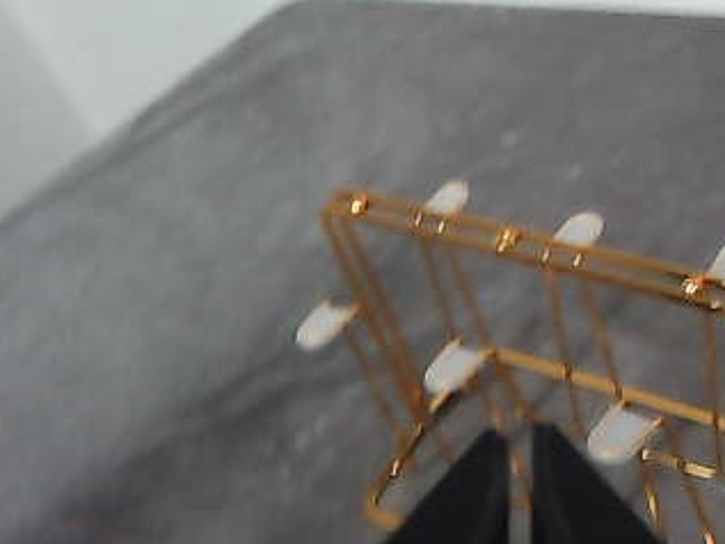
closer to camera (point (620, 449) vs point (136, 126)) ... point (620, 449)
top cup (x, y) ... not in the image
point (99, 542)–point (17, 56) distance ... 816 mm
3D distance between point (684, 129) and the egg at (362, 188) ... can't see any egg
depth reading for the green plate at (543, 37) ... no green plate in view
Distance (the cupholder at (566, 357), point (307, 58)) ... 536 mm
